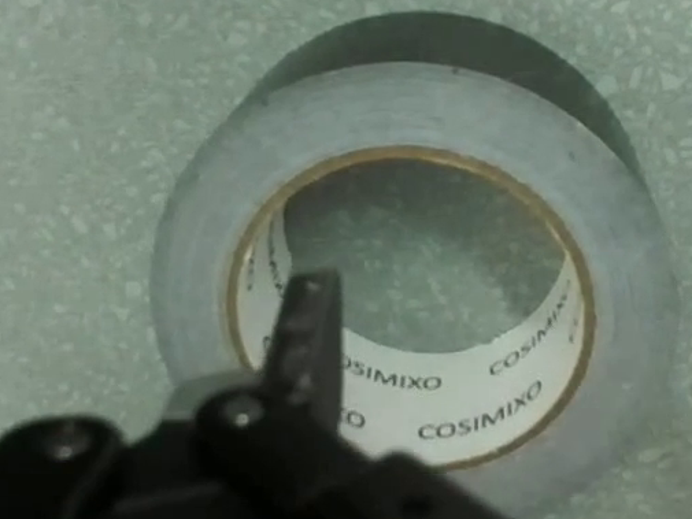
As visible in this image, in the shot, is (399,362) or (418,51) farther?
(399,362)

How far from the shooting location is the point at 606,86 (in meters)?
0.250

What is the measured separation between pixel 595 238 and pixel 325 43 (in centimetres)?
8.7

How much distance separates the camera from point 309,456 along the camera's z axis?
0.108 meters

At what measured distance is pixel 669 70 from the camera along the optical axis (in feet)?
0.807

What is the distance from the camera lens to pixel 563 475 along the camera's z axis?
23.3 centimetres

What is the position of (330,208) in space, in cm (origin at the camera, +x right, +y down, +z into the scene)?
(-0.4, -1.4, 27.5)

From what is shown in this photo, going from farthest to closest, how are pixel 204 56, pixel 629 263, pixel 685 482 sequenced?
pixel 685 482 → pixel 204 56 → pixel 629 263

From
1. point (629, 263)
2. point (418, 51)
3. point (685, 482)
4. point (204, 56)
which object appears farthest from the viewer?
point (685, 482)

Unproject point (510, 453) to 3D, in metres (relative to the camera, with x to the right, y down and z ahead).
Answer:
(0.038, 0.045, 0.233)

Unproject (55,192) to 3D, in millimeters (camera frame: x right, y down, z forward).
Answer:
(-81, -19, 285)

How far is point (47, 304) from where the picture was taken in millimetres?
301

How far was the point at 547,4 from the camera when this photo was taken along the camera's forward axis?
0.243m

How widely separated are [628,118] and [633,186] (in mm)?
59

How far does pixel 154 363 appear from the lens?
304 millimetres

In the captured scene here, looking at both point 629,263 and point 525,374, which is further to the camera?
point 525,374

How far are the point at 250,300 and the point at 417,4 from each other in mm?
84

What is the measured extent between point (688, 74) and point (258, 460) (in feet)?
0.589

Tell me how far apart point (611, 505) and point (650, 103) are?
126 millimetres

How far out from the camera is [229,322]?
230 mm

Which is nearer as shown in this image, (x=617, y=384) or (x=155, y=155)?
(x=617, y=384)

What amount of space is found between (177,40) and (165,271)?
7.0 centimetres

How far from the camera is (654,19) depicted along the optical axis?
241 mm
